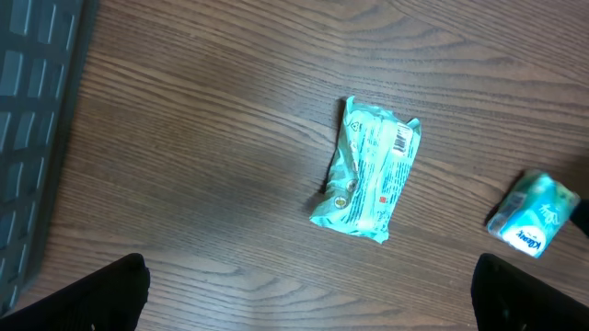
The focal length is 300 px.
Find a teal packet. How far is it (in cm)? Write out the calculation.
Position in the image: (379, 139)
Endpoints: (348, 233), (386, 111)
Apparent span = √((386 − 348)² + (233 − 111)²) = 128 px
Real span ≈ 11.9 cm
Depth = focal length × real span / apparent span = 300 × 11.9 / 128 = 27.9 cm
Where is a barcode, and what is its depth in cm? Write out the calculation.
Position in the image: (403, 130)
Endpoints: (400, 154), (405, 126)
Apparent span = √((405 − 400)² + (154 − 126)²) = 28 px
Real span ≈ 2.6 cm
Depth = focal length × real span / apparent span = 300 × 2.6 / 28 = 27.9 cm
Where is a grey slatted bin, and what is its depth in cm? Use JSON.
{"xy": [46, 26], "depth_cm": 18.9}
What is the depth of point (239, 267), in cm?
30.3
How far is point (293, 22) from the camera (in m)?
0.27
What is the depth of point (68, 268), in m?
0.29
